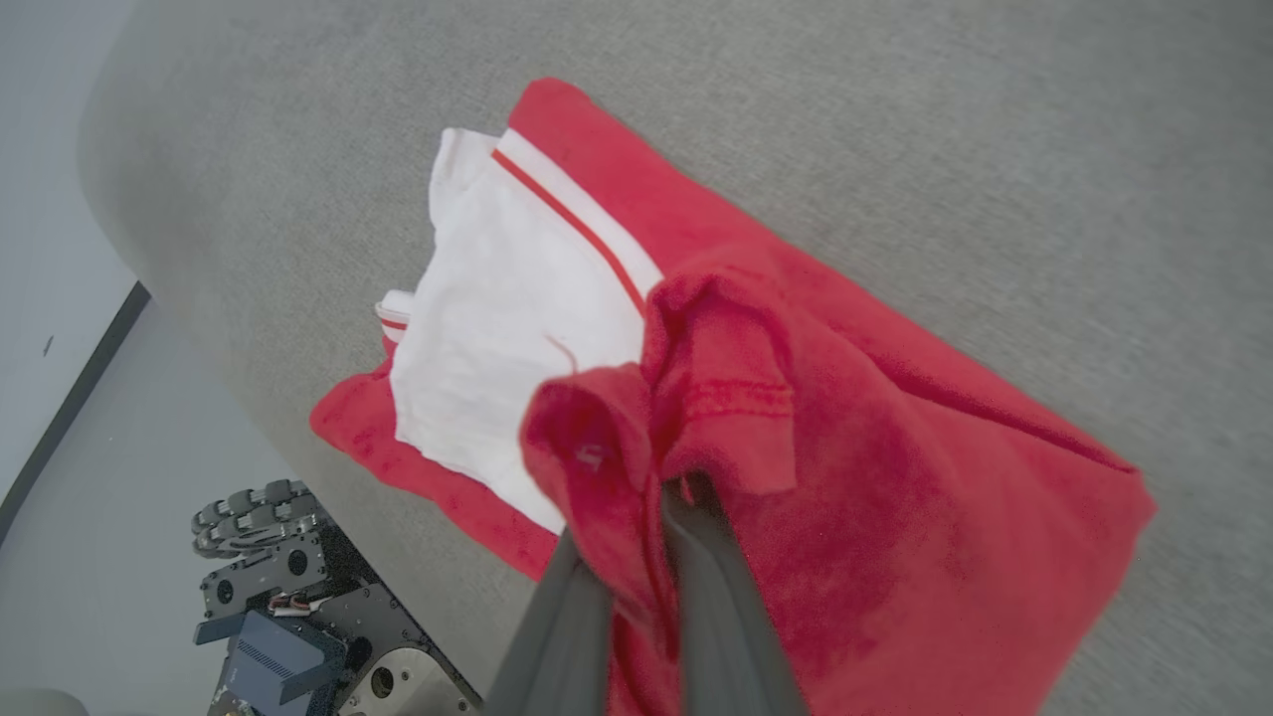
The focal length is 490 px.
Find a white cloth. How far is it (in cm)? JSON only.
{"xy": [523, 309], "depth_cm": 18.3}
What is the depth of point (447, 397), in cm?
19.3
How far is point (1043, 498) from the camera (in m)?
0.14
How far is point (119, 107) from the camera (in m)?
0.34
